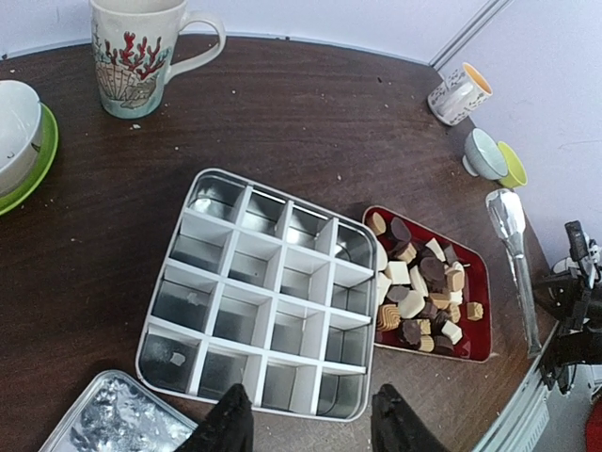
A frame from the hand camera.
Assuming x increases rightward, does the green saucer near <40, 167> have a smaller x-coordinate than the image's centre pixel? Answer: yes
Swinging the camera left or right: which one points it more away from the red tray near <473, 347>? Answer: left
